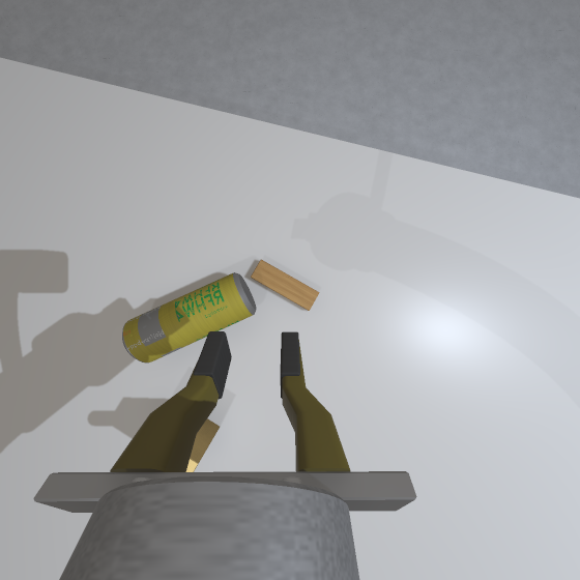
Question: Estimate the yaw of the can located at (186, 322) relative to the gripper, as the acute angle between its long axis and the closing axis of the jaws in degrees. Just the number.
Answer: 25

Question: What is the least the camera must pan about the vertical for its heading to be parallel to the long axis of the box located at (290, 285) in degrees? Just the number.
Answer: 61

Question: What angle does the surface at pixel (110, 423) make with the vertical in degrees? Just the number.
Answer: 90

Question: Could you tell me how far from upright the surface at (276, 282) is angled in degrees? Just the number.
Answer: 89

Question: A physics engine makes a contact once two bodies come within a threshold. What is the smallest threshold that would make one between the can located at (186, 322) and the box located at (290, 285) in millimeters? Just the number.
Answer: 8

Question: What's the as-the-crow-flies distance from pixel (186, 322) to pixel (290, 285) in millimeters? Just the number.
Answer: 121

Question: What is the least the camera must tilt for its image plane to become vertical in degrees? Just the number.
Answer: 85

